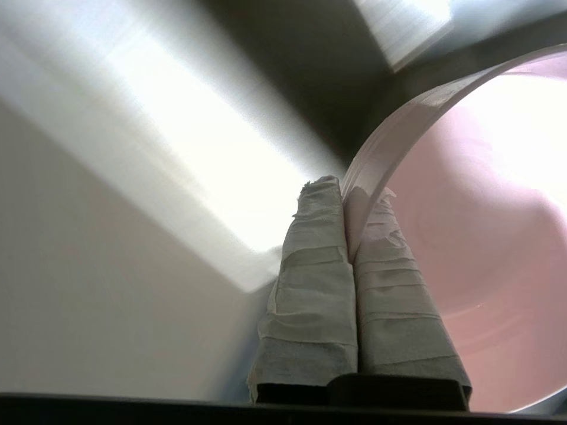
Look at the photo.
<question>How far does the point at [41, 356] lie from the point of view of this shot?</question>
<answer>0.367 metres</answer>
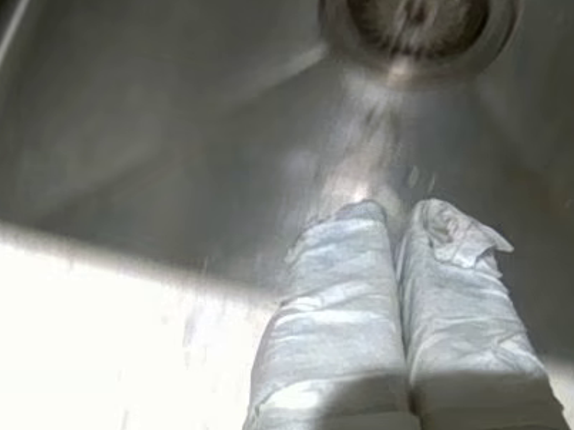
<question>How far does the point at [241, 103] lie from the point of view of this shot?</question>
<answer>0.542 metres</answer>
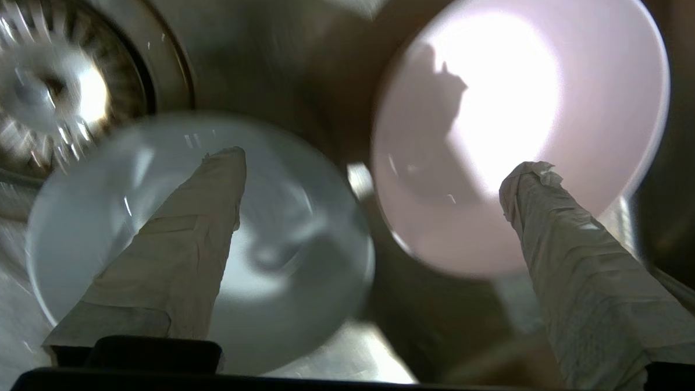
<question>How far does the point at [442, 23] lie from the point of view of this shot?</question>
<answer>0.183 metres</answer>
